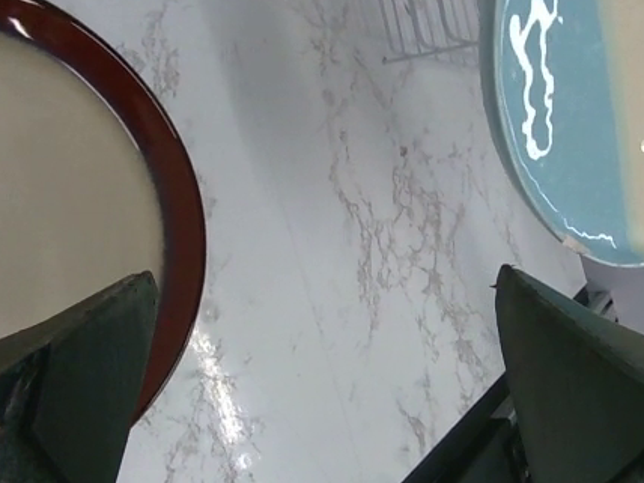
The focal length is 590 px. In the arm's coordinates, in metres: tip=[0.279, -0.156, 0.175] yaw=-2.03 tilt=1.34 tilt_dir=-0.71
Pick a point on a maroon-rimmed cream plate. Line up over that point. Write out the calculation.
Maroon-rimmed cream plate: pixel (17, 176)
Spot straight below the gripper: (52, 342)
Gap right in the picture ~ -0.028 m
Gap up in the picture ~ 0.070 m
Picture right, in the arm's axes = (cos(yaw), sin(yaw)) = (cos(-2.03), sin(-2.03)) = (-0.443, -0.896)
Picture up, in the arm's axes = (-sin(yaw), cos(yaw)) = (0.896, -0.443)
Move = gap right * picture right + gap up * picture up = -0.028 * (-0.443, -0.896) + 0.070 * (0.896, -0.443) = (0.075, -0.006) m
Goal = tip + move = (0.279, -0.156) + (0.075, -0.006) = (0.354, -0.162) m
Distance to move = sqrt(0.075**2 + (-0.006)**2) = 0.075 m
Lined up before the move (within 0.02 m)? 0.075 >= 0.02, so no
